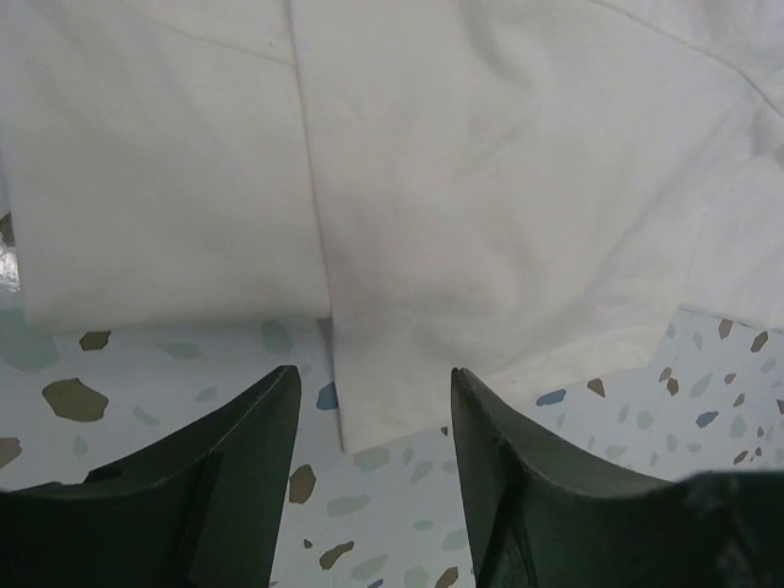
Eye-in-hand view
Operator: Give the lateral move that would center the gripper on the white cloth at column 523, row 164. Answer in mm. Use signs: + is left.
Robot: -64
Operator: find the forward offset of the white cloth at column 523, row 164 from the fingertips along the tool axis
Answer in mm.
Robot: 103
